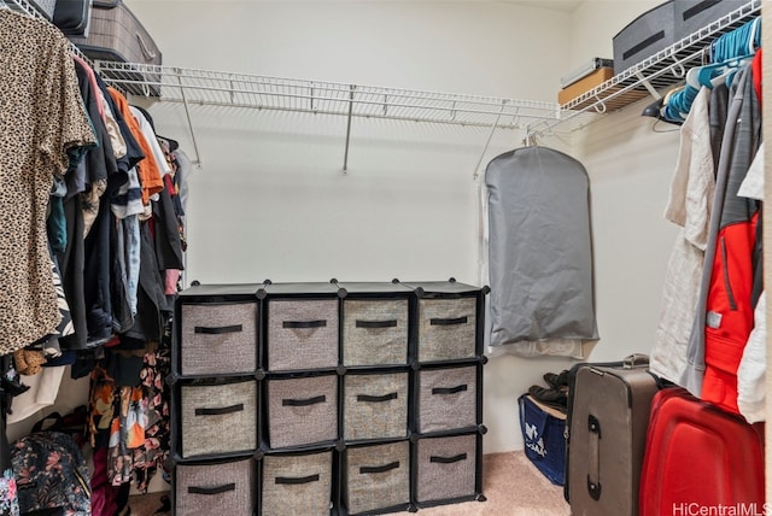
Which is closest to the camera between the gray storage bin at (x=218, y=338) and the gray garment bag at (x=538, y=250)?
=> I'd say the gray storage bin.
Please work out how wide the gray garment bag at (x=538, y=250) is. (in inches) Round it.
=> It's about 18 in across.
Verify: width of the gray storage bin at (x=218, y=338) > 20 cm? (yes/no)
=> Yes
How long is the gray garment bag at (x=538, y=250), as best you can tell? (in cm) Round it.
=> Approximately 90 cm.
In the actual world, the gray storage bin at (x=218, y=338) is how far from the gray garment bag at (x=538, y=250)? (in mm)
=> I get 1409 mm.
